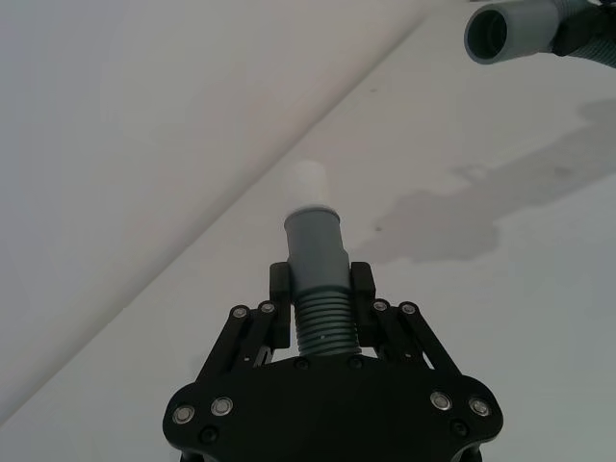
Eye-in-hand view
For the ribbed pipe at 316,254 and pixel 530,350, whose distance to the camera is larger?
Pixel 530,350.
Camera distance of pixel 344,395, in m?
0.098 m.
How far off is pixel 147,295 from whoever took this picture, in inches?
13.6 in.
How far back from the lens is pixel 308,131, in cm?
51.3 cm.
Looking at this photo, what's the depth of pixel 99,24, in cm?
27.0 cm.
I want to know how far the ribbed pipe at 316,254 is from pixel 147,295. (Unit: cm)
24.5 cm.
